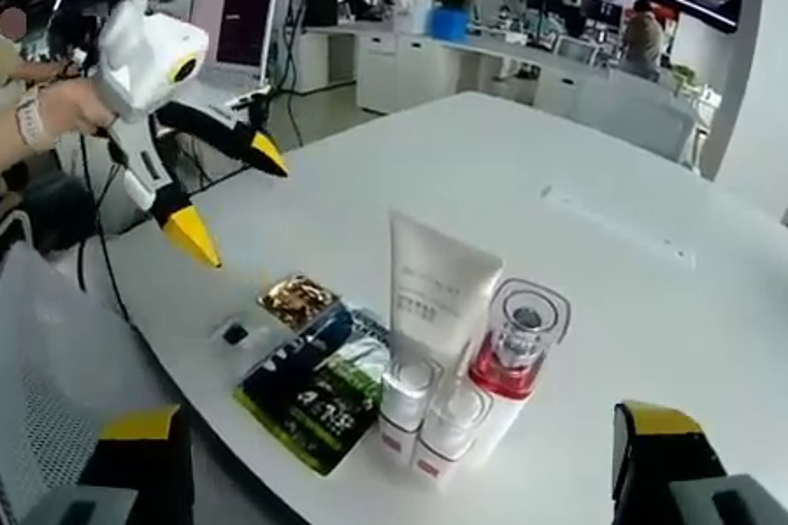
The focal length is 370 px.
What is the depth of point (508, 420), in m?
0.19
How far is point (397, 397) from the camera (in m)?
0.18
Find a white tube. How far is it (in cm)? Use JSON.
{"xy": [446, 278], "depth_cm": 17.5}
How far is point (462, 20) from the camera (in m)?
2.41
